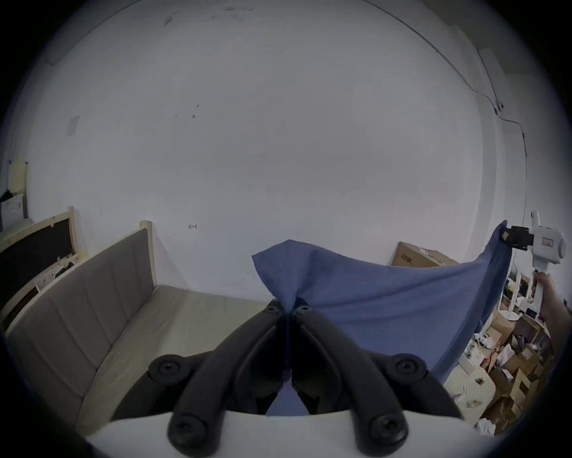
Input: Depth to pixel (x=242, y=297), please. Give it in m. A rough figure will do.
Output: It's roughly 0.92 m from the lens.
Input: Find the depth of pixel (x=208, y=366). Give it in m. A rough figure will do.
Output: The depth is 0.05 m.
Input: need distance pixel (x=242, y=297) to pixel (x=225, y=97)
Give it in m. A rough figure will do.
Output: Estimated: 1.07 m.
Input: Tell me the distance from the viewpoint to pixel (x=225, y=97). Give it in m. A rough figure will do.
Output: Maybe 0.62 m.
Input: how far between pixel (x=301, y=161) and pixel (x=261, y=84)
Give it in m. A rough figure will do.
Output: About 0.46 m, straight-line.
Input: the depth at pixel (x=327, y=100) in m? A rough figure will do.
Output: Estimated at 0.69 m.
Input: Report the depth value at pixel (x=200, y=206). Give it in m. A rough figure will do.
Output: That's 0.76 m.
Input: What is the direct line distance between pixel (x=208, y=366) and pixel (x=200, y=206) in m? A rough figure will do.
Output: I get 0.83 m.
